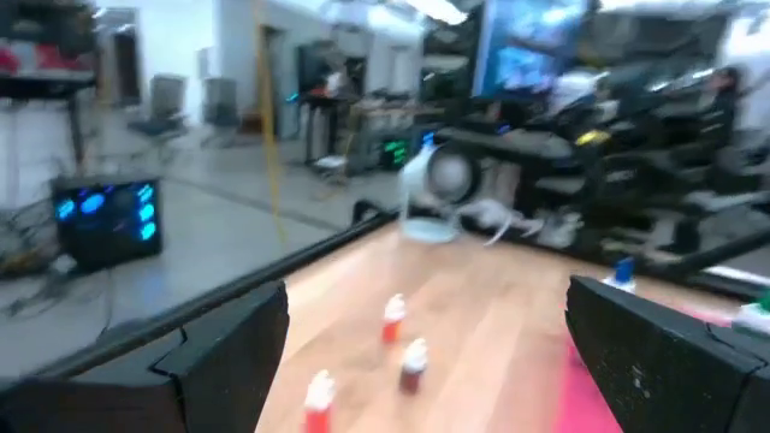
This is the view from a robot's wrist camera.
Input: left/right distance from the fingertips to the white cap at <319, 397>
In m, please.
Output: Maybe 0.062 metres to the left.
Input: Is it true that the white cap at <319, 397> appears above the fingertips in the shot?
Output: No.
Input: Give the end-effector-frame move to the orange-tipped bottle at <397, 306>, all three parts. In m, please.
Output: Looks like 0.001 metres to the left, 0.167 metres down and 0.254 metres forward.
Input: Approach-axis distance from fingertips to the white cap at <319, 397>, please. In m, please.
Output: About 0.131 metres.
